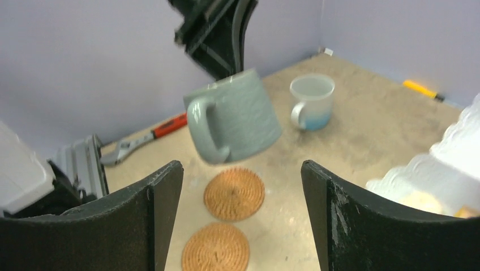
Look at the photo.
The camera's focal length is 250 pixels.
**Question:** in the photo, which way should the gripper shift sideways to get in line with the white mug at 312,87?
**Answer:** right

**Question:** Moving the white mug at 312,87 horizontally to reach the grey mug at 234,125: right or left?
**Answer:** left

